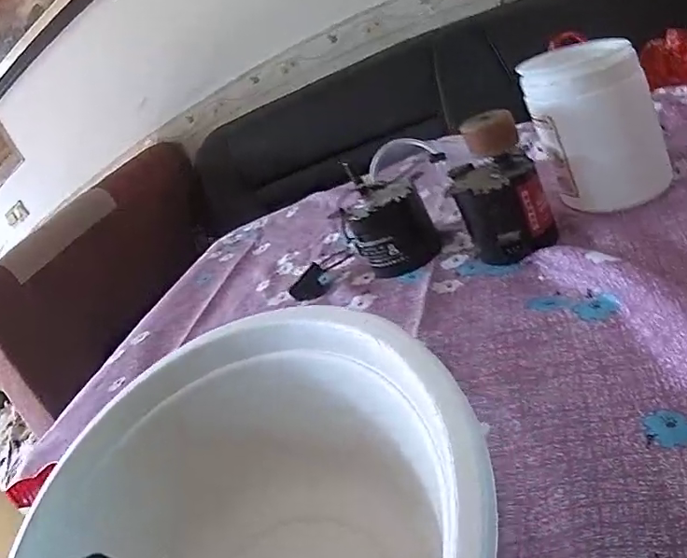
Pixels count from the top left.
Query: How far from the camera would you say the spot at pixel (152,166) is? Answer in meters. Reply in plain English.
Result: About 1.862 metres.
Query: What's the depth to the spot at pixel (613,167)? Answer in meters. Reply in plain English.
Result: 0.343 metres.
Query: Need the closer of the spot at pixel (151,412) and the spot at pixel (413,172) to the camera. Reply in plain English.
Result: The spot at pixel (151,412) is nearer.
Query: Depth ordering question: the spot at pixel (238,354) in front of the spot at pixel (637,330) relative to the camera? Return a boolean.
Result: True
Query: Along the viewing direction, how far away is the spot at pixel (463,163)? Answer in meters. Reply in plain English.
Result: About 0.417 metres from the camera.
